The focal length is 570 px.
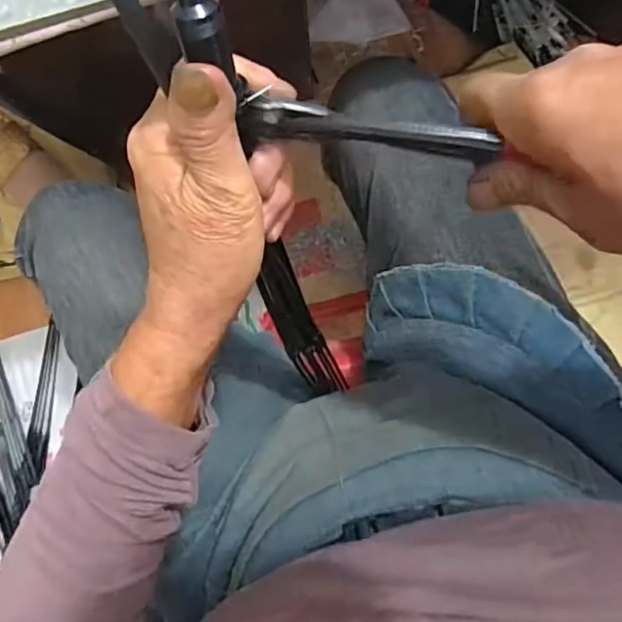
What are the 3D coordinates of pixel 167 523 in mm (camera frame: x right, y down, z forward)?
(-70, 98, 298)

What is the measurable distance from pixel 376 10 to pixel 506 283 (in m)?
0.786

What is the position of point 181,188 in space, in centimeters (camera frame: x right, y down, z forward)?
(-5.1, -4.9, 21.5)

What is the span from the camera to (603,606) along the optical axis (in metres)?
0.218

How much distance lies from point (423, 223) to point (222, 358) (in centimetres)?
20.4

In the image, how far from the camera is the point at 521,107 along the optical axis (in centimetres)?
17.7

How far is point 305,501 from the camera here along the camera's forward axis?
0.364 m

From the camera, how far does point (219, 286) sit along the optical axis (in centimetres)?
23.3

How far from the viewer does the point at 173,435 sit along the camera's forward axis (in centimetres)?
26.4

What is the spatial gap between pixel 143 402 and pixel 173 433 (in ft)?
0.077

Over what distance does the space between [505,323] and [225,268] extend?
29.3 centimetres

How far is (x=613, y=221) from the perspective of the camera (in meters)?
0.172

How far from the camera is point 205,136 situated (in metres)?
0.197

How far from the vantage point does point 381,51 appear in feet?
3.519

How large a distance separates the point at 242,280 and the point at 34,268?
0.334 m

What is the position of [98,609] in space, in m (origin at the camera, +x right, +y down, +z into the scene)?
(-0.092, 0.123, 0.272)

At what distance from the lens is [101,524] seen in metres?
0.264
